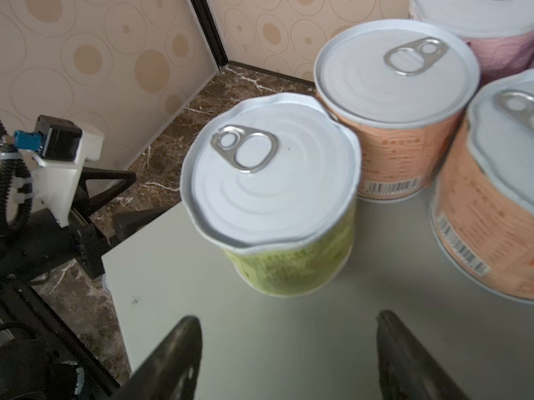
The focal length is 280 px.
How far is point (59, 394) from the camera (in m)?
0.411
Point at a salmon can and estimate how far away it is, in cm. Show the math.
Pixel: (395, 102)
Opposite edges: (347, 126), (479, 70)
Apparent size = √((479 − 347)² + (126 − 70)²) = 143 px
Actual size ≈ 6.5 cm
Distance = focal length × actual size ÷ apparent size = 280 × 6.5 ÷ 143 = 12.7 cm
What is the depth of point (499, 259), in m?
0.114
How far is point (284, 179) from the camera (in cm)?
11.2
